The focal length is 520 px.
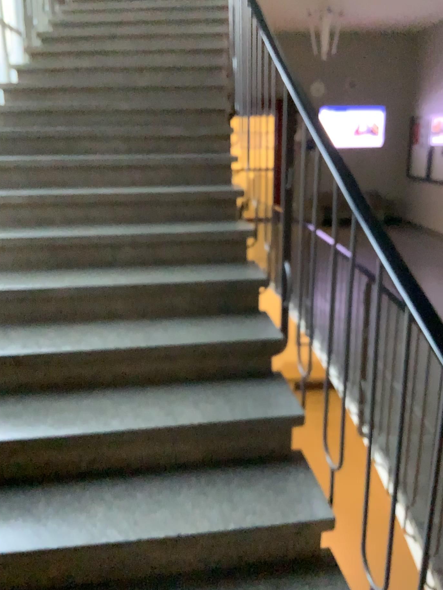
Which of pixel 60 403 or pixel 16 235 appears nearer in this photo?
pixel 60 403

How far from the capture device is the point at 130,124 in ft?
11.0

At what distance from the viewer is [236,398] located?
1.85 meters

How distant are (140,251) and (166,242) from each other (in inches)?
5.1

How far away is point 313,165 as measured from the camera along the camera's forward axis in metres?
1.62

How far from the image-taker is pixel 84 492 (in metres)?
1.61

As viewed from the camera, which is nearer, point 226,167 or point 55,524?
point 55,524

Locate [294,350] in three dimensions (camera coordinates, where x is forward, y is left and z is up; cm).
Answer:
(186, -26, -20)

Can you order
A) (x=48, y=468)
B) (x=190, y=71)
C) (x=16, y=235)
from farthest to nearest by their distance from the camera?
(x=190, y=71), (x=16, y=235), (x=48, y=468)

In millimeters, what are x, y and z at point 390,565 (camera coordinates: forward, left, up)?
(1305, -417, -666)

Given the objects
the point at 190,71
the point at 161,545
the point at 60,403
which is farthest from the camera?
the point at 190,71

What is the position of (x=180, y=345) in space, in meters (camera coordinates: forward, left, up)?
(1.94, 0.15, -0.19)

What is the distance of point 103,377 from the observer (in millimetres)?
1939

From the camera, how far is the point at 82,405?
71.2 inches

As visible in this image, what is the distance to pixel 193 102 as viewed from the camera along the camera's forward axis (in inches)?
140

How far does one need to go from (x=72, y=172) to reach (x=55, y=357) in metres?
1.37

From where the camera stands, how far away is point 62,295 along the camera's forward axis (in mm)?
2188

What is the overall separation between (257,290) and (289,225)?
46 cm

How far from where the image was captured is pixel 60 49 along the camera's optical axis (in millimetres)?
4107

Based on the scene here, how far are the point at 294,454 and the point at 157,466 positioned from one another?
463 mm

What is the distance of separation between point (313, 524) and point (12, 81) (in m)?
3.52

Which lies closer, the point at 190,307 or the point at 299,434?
the point at 299,434

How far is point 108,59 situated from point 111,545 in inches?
144
